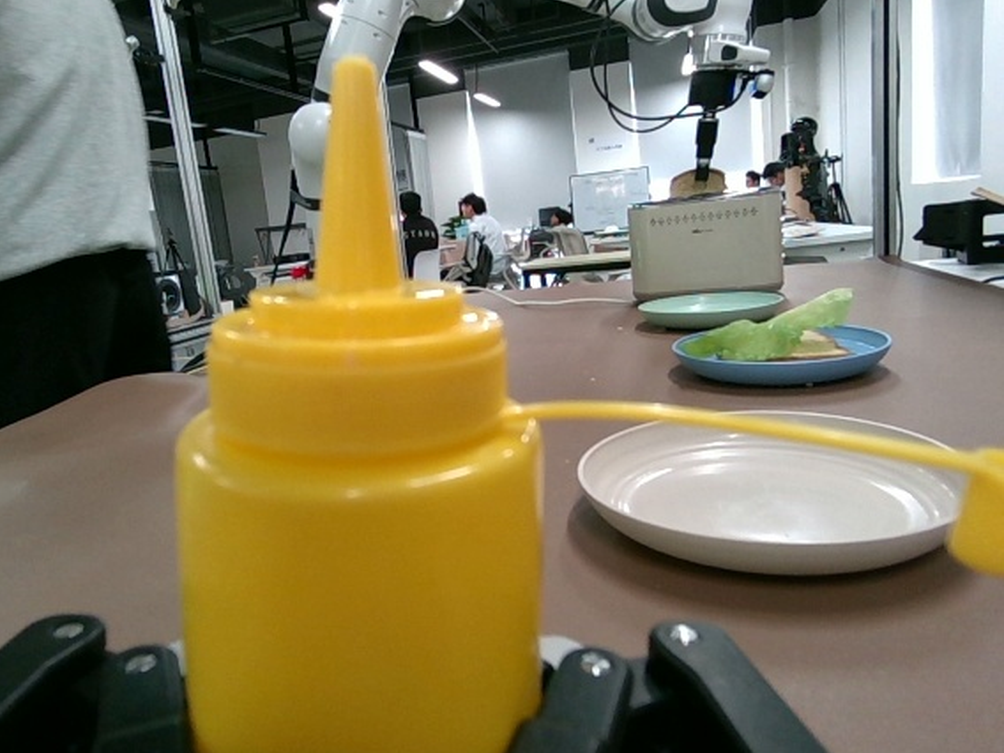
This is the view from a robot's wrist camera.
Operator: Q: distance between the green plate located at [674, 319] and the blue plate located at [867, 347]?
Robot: The blue plate located at [867, 347] lies at a distance from the green plate located at [674, 319] of about 0.297 metres.
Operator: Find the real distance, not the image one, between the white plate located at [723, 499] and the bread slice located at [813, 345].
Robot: In the real scene, the white plate located at [723, 499] and the bread slice located at [813, 345] are separated by 0.344 metres, point to point.
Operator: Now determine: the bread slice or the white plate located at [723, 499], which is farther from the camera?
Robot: Ranking the bread slice and the white plate located at [723, 499] by depth, the farther comes out as the bread slice.
